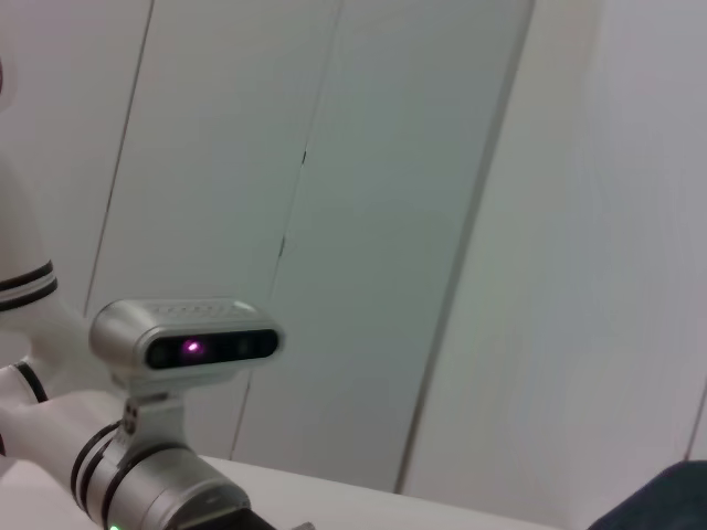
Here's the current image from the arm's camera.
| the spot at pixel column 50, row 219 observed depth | 1.409 meters |
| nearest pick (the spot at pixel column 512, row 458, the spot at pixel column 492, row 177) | the spot at pixel column 512, row 458 |
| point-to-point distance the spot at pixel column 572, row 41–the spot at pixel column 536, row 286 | 0.377 meters |
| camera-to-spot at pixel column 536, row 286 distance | 0.964 meters |
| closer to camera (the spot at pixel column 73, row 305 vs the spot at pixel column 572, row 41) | the spot at pixel column 572, row 41 |
